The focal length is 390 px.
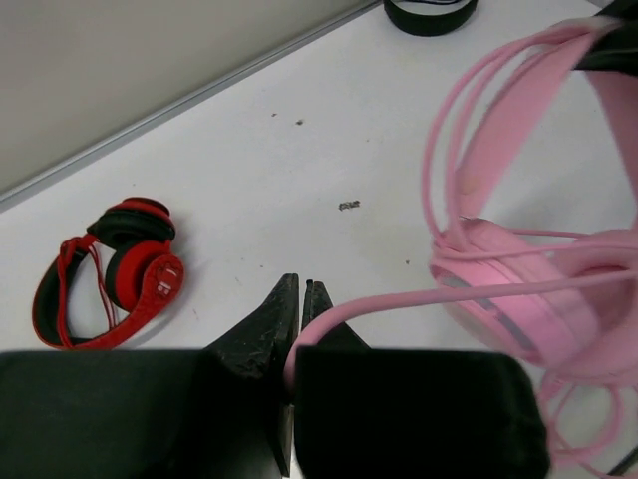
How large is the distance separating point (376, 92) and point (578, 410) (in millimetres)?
492

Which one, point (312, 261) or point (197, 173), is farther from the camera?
point (197, 173)

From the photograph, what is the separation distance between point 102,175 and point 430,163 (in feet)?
1.600

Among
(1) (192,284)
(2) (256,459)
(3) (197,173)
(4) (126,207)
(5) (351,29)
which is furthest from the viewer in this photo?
(5) (351,29)

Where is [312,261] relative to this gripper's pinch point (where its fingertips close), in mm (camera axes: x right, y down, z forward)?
(-2, 7, 344)

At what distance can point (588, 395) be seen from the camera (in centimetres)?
39.3

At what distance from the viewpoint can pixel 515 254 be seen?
21.3cm

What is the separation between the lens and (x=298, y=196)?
1.770ft

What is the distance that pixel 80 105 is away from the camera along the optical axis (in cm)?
58.1

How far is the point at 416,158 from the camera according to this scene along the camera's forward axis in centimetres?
54.6

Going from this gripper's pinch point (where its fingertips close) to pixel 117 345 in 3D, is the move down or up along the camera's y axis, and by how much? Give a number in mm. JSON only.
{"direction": "down", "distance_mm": 97}

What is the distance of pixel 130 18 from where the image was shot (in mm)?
530

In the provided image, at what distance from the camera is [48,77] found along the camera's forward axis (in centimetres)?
52.9

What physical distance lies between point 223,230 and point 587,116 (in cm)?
53.2

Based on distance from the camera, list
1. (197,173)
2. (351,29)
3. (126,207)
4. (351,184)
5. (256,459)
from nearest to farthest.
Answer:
(256,459)
(126,207)
(351,184)
(197,173)
(351,29)

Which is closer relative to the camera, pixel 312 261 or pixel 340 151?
pixel 312 261

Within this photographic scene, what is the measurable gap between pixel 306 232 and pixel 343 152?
0.451 ft

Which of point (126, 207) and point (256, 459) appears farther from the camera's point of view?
point (126, 207)

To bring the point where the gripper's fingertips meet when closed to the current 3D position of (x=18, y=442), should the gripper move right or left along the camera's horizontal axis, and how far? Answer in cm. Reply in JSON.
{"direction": "left", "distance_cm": 1.7}

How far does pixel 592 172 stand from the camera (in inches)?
19.91

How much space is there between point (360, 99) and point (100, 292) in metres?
0.463

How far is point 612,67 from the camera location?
222mm

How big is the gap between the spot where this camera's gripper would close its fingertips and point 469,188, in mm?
140

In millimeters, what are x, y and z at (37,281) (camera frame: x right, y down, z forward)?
(-379, 52, 521)

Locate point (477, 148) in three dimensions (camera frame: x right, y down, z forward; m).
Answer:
(0.095, -0.057, 0.235)

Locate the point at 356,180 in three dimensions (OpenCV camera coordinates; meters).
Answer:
(0.052, -0.087, 0.541)

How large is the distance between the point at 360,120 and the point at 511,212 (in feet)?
0.826
